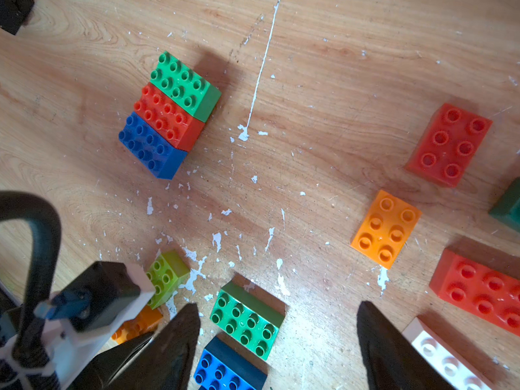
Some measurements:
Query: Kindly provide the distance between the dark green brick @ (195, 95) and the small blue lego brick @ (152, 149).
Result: My estimate is 6.5 centimetres.
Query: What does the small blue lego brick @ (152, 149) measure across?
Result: Just about 2.9 centimetres.
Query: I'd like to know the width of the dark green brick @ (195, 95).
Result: 3.1 centimetres
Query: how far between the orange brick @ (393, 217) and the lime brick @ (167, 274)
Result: It's about 21.8 centimetres.
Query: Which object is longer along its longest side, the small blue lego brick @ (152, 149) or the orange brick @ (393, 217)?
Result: It's the small blue lego brick.
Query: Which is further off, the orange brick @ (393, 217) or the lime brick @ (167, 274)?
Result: The more distant is the lime brick.
